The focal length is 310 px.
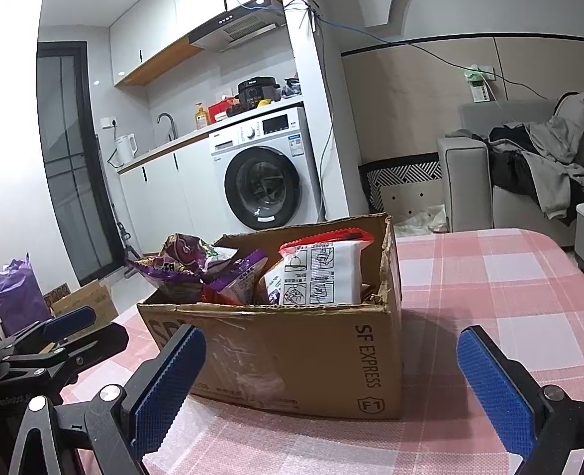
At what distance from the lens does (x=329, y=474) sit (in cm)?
16.7

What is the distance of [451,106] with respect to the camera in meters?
2.350

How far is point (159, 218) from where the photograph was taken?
3.034 m

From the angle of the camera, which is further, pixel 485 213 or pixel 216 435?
pixel 485 213

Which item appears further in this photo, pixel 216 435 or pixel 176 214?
pixel 176 214

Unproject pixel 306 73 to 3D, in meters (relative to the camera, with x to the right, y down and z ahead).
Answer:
(0.075, -1.166, 1.958)

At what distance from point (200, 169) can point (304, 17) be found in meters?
1.538

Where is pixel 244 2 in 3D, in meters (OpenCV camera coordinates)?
(-0.512, -2.141, 2.172)

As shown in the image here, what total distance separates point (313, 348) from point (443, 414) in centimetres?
11.9

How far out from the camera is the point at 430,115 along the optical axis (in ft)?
8.077

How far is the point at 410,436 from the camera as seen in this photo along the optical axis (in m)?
0.177

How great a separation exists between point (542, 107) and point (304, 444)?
3.110m

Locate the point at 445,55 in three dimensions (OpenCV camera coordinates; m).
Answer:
(1.363, -1.718, 2.193)

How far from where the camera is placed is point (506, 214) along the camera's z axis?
1239 millimetres

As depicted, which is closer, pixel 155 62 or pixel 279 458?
pixel 279 458

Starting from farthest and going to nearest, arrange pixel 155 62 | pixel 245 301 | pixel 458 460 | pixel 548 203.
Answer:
pixel 155 62
pixel 548 203
pixel 245 301
pixel 458 460

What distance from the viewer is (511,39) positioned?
6.046 feet

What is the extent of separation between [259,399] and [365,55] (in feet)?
9.914

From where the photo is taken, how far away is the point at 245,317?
203 mm

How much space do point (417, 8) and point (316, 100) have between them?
158.0 centimetres

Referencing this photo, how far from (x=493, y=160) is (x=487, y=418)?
1458mm

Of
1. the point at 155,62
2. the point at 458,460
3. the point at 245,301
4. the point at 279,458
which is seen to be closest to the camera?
the point at 458,460

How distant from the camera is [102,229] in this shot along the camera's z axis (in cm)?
303.4
